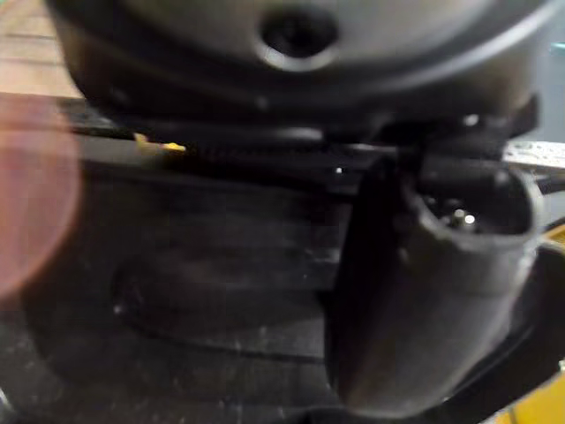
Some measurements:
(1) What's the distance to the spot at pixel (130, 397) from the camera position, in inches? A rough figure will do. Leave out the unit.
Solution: 4
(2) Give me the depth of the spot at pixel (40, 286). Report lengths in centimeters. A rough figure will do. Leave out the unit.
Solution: 8
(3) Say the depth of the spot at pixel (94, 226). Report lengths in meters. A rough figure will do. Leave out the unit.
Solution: 0.08
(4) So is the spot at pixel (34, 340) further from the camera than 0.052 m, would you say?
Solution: Yes.
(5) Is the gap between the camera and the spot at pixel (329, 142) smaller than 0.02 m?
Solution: No.
